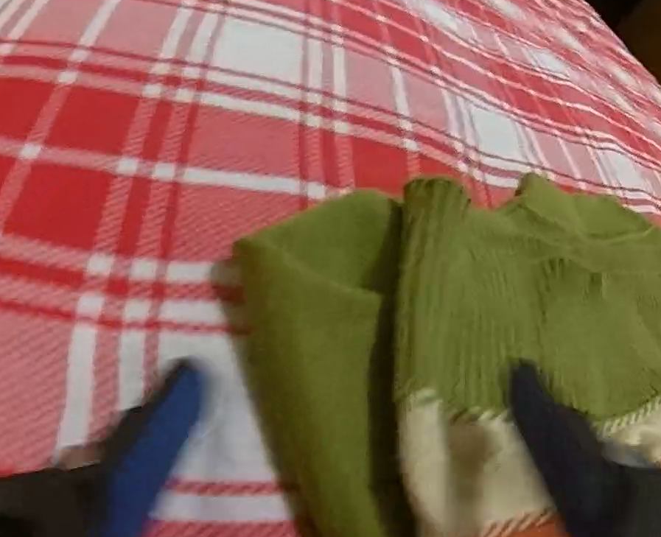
So which is further, point (222, 208) or point (203, 401)? -> point (222, 208)
What's the camera's distance to the small knit sweater at (556, 287)? A rough figure will do. -> 181 mm
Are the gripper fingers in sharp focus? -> No, they're blurry.
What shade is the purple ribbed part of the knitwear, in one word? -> Green
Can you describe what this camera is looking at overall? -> A green knitted garment with cream and orange sections lies on a red and white plaid cloth that covers a broad surface. Two dark, blurry gripper fingers reach in from the bottom of the view, one with a blue face.
